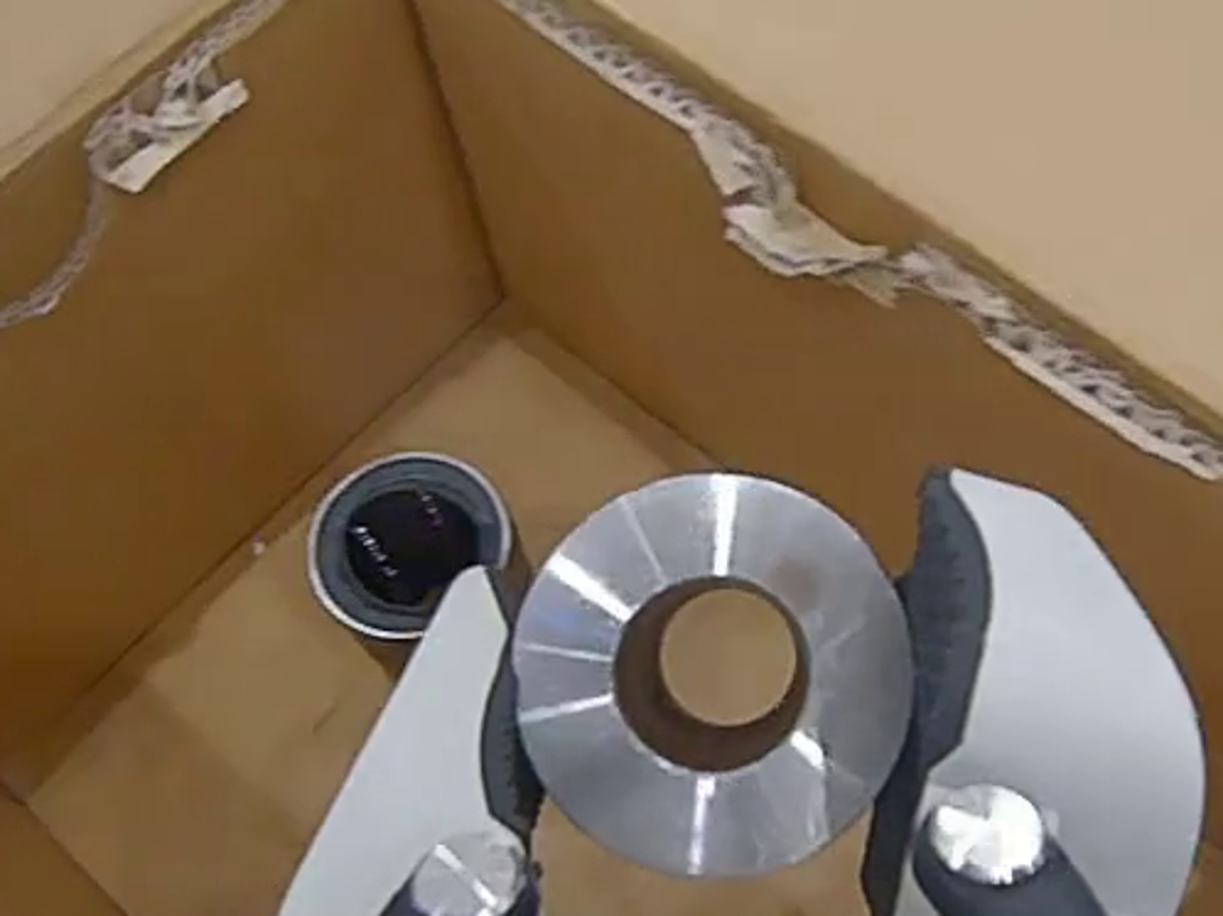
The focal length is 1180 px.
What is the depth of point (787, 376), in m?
0.297
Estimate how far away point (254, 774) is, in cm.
33.9
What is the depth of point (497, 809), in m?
0.099
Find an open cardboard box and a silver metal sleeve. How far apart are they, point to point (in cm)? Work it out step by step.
Open cardboard box: at (696, 320), depth ≈ 30.9 cm
Silver metal sleeve: at (600, 772), depth ≈ 10.4 cm
Difference across the image ≈ 8.5 cm
Depth difference = 30.9 - 10.4 = 20.5 cm
Total distance = √(difference across the image² + depth difference²) = √(8.5² + 20.5²) = 22.2 cm
